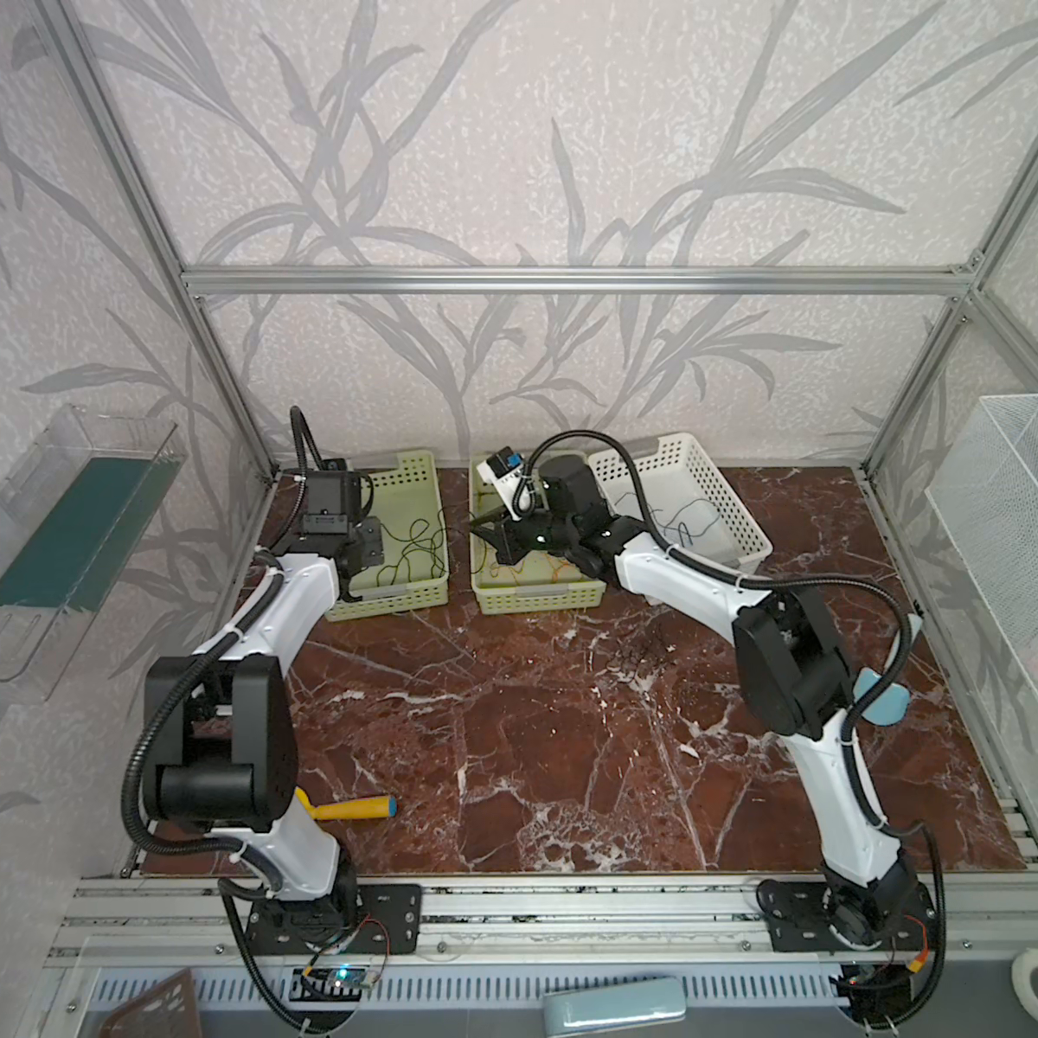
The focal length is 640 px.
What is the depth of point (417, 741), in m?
0.89
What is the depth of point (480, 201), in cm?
90.2
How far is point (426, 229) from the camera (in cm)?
92.7
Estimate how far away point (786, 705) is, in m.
0.57
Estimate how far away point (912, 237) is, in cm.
94.0
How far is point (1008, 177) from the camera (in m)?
0.88
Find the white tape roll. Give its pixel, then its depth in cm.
(1029, 959), 71.8 cm
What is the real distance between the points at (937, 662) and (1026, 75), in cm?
79.2
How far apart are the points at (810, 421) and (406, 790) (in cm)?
96.1
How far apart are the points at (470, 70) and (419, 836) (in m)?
0.96
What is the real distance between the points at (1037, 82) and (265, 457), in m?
1.30
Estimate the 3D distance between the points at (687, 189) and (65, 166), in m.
0.78
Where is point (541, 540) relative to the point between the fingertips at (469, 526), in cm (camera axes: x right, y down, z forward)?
10.6, 1.7, -9.4
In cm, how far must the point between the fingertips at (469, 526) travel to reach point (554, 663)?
24.7
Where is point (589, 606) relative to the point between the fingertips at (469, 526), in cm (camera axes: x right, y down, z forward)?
18.2, 13.1, 10.3
